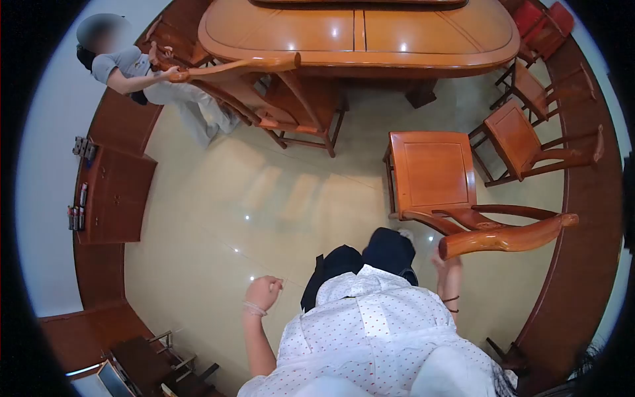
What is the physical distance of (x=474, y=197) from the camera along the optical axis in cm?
80.6

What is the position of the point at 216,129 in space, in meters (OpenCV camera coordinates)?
(-0.963, -0.635, 1.480)

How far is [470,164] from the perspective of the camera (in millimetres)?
816

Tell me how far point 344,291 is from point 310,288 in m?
0.190

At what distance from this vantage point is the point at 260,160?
56.46 inches

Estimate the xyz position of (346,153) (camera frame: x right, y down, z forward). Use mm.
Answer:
(129, -348, 1396)

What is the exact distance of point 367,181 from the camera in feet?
4.401

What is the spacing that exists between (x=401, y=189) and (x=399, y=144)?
20.9 centimetres

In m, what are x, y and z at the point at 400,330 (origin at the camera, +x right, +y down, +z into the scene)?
(0.085, 0.150, 0.194)

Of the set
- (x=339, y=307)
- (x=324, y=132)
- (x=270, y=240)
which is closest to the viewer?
(x=339, y=307)

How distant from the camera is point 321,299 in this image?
0.420m

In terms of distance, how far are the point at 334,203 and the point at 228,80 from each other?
966 mm

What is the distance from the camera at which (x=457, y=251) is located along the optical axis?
27.5 cm

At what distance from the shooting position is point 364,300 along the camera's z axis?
243 mm

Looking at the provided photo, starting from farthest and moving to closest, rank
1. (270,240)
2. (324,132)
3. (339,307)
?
(270,240), (324,132), (339,307)

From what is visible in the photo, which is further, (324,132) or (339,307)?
(324,132)

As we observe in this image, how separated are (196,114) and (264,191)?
2.786ft

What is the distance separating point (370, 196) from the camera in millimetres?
1298

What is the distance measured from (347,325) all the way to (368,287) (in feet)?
0.642

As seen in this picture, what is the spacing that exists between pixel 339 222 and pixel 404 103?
0.985 meters

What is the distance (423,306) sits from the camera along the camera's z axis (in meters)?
0.220
